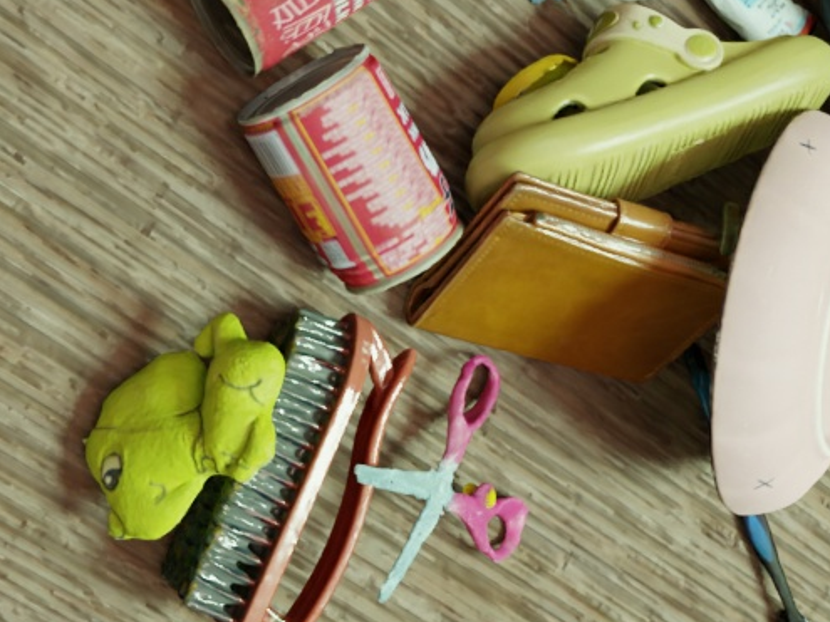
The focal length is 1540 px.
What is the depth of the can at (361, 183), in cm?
67.1
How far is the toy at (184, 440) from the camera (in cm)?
64.6
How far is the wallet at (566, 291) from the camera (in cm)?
70.0
